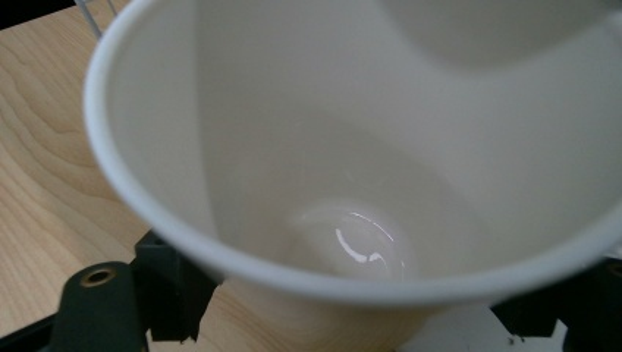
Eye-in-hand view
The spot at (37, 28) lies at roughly 36.2 cm from the camera.
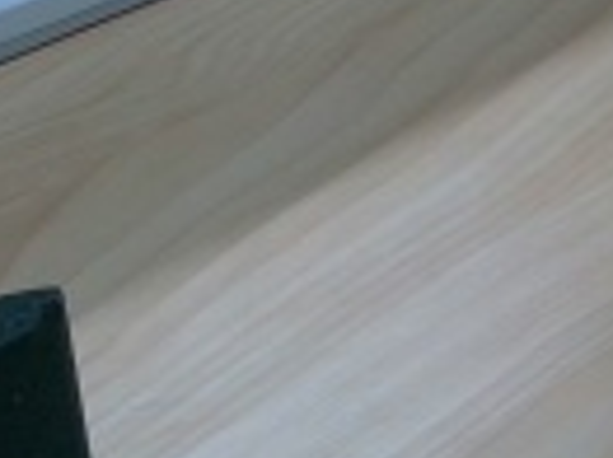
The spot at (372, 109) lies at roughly 28.2 cm from the camera.
